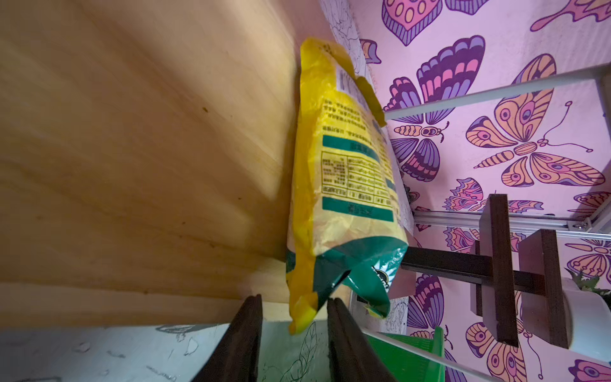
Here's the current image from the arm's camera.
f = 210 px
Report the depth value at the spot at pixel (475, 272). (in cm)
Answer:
27.6cm
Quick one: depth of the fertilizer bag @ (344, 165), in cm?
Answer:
10.7cm
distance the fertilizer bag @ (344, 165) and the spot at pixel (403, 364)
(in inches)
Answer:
10.4in
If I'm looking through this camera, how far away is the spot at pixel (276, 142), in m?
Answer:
0.114m
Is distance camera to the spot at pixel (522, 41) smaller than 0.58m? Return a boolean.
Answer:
True
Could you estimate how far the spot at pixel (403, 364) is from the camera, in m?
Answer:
0.245m
